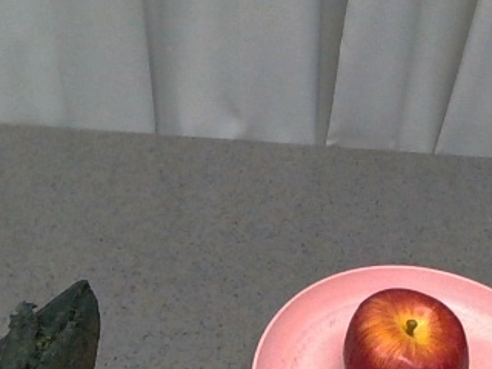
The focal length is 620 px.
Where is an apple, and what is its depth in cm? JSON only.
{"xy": [405, 349], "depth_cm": 36.4}
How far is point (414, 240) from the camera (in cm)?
57.7
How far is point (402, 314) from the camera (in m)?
0.383
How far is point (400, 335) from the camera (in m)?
0.371
